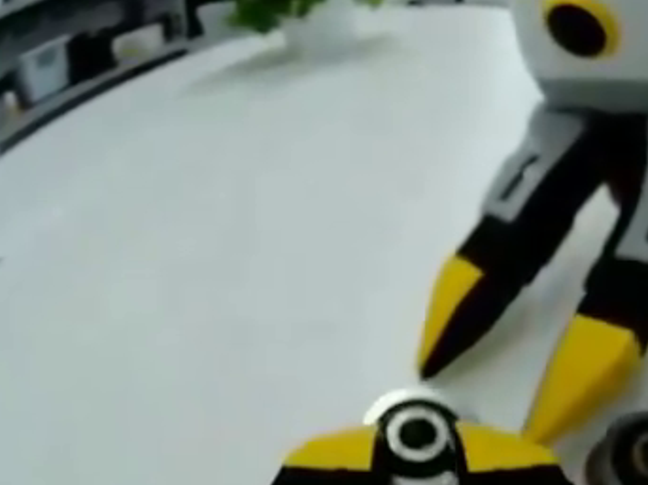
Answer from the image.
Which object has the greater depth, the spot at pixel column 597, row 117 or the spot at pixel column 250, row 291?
the spot at pixel column 250, row 291
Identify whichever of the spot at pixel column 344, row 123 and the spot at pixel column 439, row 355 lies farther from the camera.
the spot at pixel column 344, row 123
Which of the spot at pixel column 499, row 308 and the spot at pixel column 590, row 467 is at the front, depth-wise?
the spot at pixel column 590, row 467
